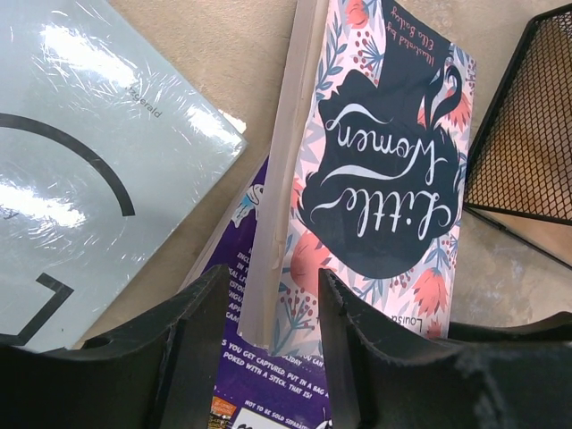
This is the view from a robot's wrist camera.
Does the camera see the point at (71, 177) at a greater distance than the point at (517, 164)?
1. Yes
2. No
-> 2
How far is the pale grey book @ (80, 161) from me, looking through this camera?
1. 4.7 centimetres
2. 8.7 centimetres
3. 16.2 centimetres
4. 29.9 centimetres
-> 3
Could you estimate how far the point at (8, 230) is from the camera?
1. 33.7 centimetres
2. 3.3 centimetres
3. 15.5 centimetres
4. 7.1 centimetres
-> 3
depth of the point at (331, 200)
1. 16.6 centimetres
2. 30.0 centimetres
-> 1
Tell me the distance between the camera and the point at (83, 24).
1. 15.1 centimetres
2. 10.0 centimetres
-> 1
